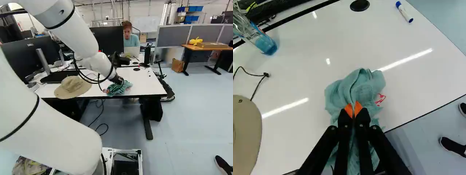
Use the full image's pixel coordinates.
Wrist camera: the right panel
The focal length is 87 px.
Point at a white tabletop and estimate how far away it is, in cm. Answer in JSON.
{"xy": [306, 76], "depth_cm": 30.0}
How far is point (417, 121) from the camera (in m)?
0.908
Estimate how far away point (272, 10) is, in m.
0.422
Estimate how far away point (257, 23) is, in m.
0.420
